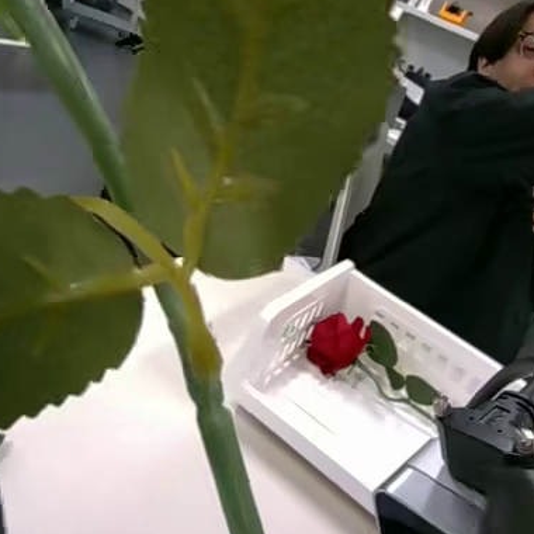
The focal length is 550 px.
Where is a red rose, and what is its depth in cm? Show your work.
Pixel: (333, 344)
Edges: (315, 363), (360, 317)
Size in the image = sqrt((360 - 315)^2 + (363 - 317)^2) = 64 px
Actual size ≈ 8.9 cm
Depth = focal length * actual size / size in the image = 550 * 8.9 / 64 = 76.5 cm
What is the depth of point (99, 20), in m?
5.51
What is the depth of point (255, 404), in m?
0.59
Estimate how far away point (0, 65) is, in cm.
376.6
